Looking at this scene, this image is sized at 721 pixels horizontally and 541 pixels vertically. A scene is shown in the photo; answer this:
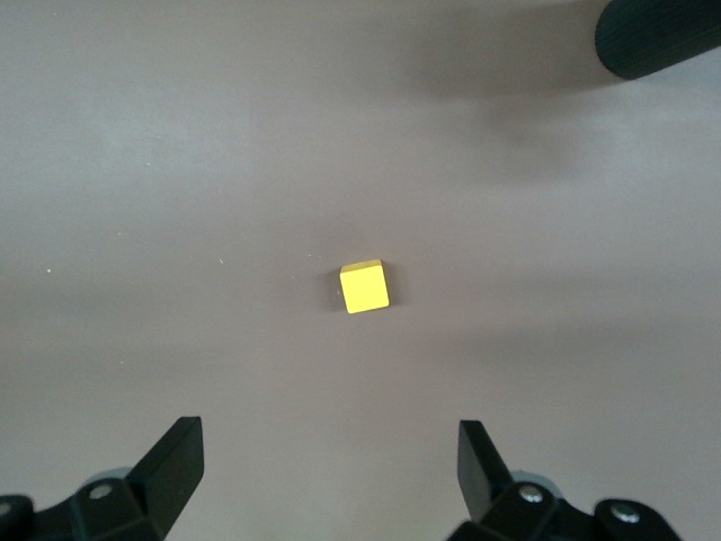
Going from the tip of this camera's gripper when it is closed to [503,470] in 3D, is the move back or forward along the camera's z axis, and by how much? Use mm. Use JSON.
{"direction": "back", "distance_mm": 49}

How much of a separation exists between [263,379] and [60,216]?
325 mm

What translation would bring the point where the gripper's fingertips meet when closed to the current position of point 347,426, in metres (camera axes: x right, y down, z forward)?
(-0.011, 0.150, 0.429)

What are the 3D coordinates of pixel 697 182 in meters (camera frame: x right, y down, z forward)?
(0.409, -0.110, 0.528)

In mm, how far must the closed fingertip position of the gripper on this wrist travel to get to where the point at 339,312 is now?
397

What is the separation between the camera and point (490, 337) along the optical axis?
567 millimetres

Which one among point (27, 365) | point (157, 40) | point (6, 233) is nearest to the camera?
point (157, 40)

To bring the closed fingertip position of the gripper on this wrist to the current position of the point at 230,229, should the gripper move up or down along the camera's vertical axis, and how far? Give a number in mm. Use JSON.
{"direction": "up", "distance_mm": 113}

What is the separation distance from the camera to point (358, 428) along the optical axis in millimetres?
593

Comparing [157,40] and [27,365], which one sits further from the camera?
[27,365]

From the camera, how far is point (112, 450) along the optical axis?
1.970ft

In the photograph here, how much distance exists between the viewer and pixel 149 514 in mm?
116

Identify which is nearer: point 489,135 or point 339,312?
point 489,135

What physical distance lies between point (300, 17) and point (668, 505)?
811 millimetres

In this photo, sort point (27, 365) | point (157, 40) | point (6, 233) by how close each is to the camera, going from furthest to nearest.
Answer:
point (27, 365) → point (6, 233) → point (157, 40)

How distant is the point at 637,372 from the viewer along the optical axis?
576 millimetres

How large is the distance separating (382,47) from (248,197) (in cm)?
23.5

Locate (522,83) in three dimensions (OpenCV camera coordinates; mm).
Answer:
(186, -220, 506)

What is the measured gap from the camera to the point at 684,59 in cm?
42.6

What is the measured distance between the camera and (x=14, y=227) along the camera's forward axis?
539mm

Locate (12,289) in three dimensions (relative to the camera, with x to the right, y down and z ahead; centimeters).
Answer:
(-45.0, 2.2, 55.4)

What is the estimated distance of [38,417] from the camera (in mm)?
590

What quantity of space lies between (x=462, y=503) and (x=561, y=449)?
158mm

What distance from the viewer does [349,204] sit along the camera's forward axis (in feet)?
1.75

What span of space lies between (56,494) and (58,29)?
2.003 ft

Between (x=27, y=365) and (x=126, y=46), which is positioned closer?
(x=126, y=46)

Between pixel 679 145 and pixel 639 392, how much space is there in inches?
12.62
